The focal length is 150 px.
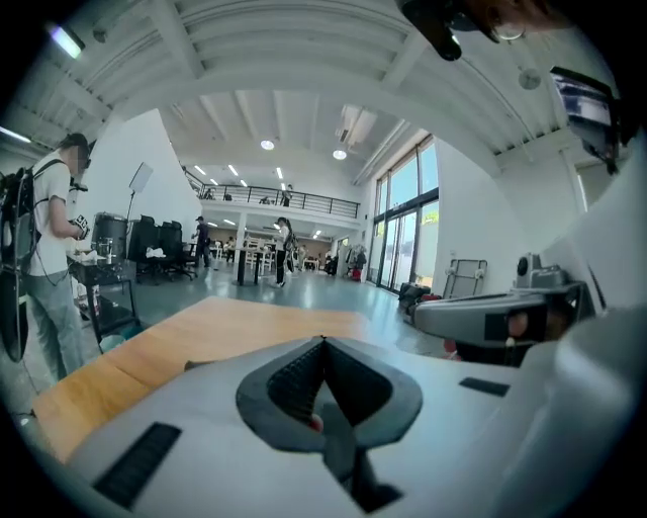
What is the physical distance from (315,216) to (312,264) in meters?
1.954

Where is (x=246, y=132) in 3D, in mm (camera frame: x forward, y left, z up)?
(3805, 2482, 4228)

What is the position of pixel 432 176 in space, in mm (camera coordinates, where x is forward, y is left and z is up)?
(2971, -2698, 2064)

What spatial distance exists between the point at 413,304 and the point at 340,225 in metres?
4.217

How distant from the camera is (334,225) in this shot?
596.2cm

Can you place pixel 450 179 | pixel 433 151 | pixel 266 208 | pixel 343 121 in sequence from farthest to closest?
1. pixel 266 208
2. pixel 343 121
3. pixel 433 151
4. pixel 450 179

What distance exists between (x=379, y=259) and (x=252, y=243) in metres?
4.001

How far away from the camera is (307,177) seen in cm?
550.4

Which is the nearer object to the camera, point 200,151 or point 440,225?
point 440,225

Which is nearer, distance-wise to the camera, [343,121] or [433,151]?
[433,151]

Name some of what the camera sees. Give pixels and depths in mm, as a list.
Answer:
- tabletop (192,339): 421 mm

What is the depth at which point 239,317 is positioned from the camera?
27.46 inches

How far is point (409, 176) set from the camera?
3.785 metres

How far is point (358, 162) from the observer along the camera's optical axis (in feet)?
17.294

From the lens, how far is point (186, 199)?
319.0 cm

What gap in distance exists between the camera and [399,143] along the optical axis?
11.268ft

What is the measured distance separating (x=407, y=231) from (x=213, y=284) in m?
4.882

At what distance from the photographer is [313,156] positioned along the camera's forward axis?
503.8 centimetres
